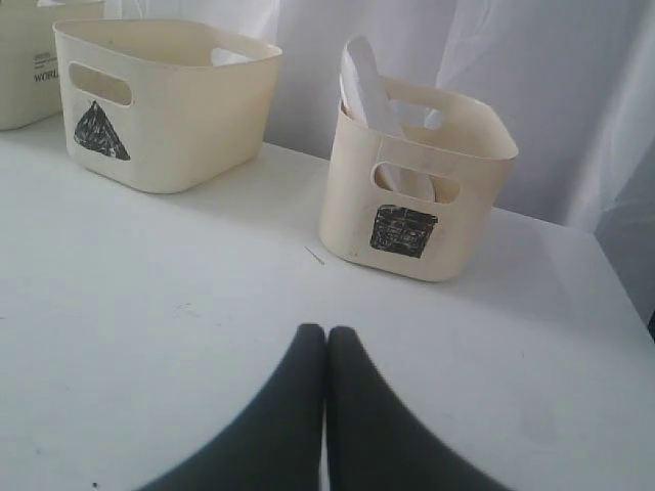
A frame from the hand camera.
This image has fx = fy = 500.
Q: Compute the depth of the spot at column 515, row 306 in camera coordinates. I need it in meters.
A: 0.505
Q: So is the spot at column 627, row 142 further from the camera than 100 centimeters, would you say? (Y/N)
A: N
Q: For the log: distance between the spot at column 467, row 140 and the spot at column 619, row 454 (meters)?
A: 0.388
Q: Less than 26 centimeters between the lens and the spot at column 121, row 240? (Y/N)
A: N
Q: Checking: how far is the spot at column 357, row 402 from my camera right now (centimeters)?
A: 8.2
